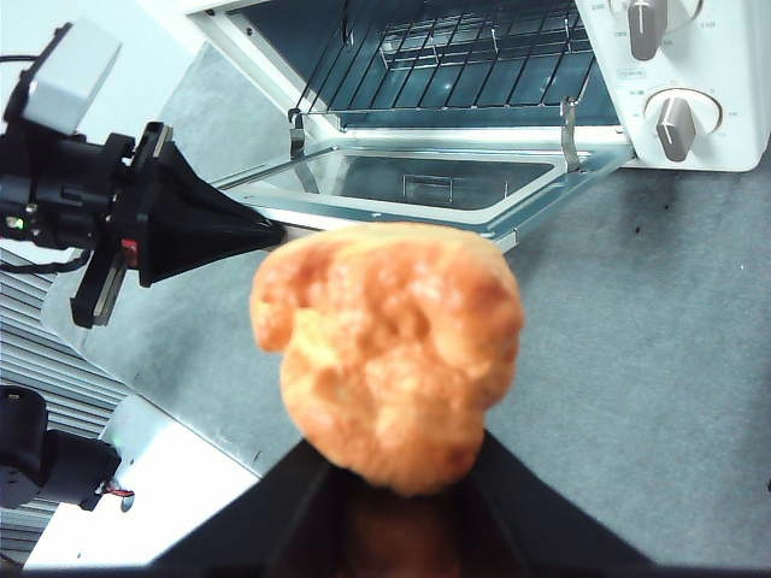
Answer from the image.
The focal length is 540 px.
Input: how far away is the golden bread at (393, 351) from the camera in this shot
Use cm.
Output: Roughly 8.1 cm from the viewpoint.
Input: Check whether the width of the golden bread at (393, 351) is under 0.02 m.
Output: No
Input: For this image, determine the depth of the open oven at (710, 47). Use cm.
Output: I'd estimate 23.7 cm.
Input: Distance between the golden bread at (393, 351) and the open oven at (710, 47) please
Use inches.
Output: Around 9.3 in, point to point.
